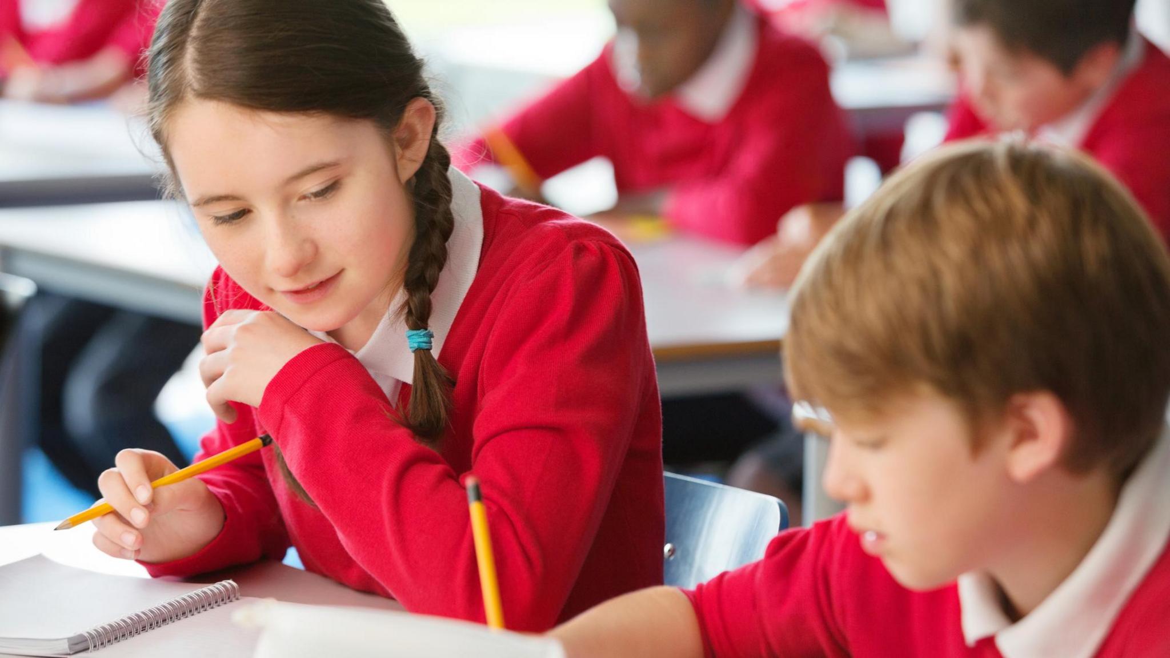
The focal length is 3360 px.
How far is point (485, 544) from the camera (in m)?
2.027
